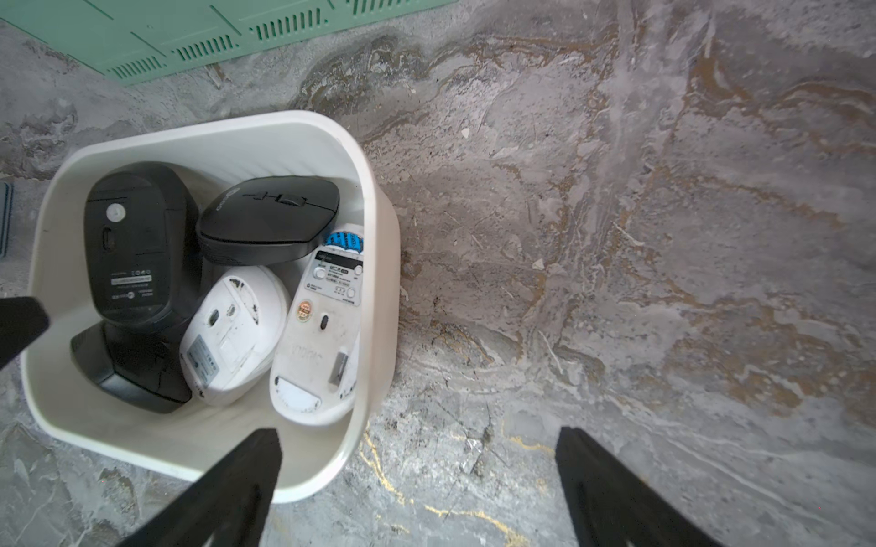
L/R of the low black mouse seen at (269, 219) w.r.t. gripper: left
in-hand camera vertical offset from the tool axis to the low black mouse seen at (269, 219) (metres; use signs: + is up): 0.035
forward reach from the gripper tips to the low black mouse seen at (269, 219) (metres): 0.100
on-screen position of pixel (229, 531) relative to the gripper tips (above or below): below
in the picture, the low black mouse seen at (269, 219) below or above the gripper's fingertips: above
